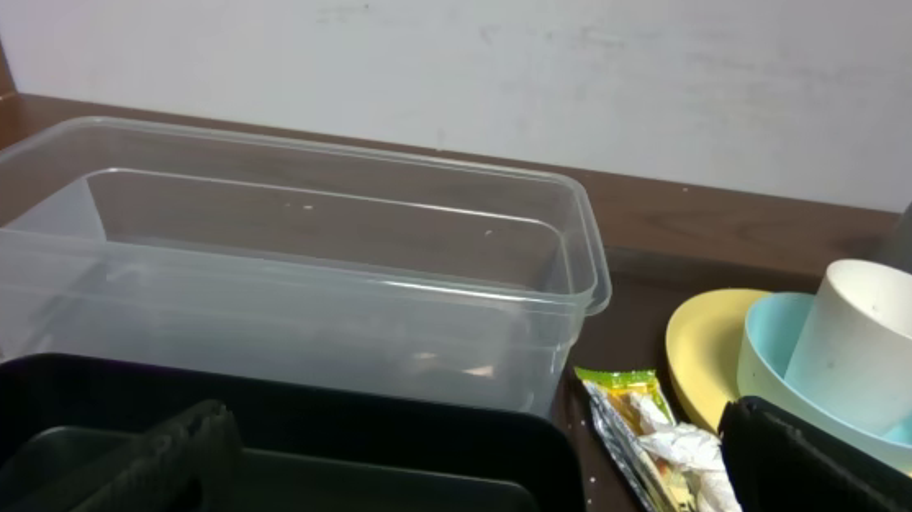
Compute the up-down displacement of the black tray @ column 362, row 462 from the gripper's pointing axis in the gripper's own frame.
14.2 centimetres down
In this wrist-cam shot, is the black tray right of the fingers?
no
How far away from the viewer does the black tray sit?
26.3 centimetres
